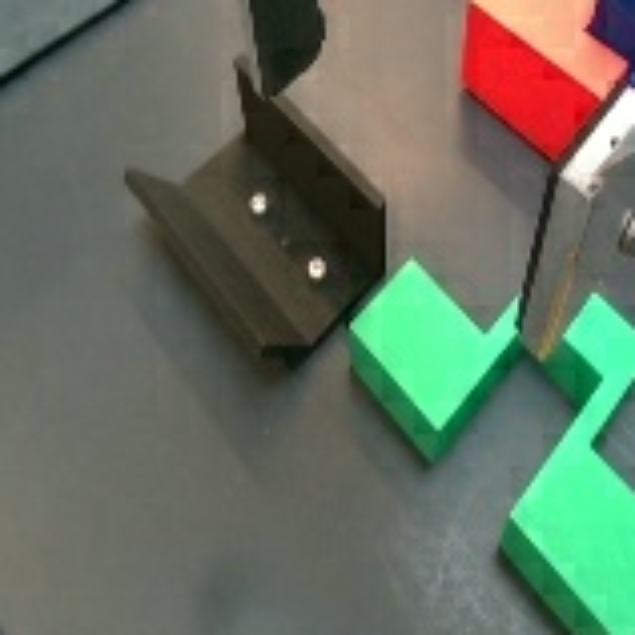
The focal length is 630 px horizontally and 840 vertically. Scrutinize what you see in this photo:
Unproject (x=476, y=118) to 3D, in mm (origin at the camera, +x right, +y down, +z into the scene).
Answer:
(105, -99, 405)

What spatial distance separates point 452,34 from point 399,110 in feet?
0.23

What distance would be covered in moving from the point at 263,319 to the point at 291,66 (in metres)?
0.15

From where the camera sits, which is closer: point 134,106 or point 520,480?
point 520,480

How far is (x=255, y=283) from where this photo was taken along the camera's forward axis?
1.156ft

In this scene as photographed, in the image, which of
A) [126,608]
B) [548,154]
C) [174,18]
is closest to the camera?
[126,608]

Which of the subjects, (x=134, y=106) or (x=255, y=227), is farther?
(x=134, y=106)

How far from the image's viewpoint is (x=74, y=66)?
0.45 metres

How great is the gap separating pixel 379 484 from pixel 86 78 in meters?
0.30

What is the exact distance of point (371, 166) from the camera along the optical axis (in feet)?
1.29

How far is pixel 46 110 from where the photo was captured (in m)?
0.43

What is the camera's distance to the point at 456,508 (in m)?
0.30

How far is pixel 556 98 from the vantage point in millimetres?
356

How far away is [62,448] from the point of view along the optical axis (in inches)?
12.96

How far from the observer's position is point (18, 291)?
37.3 centimetres

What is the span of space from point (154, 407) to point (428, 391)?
14.3 cm

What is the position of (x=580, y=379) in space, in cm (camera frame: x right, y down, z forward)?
(13.1, 2.3, 30.3)

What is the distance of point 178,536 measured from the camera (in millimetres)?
304

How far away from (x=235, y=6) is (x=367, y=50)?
0.11 metres

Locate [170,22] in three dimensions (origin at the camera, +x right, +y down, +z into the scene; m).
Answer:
(-0.106, -0.162, 0.465)

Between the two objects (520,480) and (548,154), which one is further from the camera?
(548,154)

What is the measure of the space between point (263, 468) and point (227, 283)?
2.87 inches

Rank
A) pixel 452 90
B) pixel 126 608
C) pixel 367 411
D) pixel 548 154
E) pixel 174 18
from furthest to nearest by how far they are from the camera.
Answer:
1. pixel 174 18
2. pixel 452 90
3. pixel 548 154
4. pixel 367 411
5. pixel 126 608
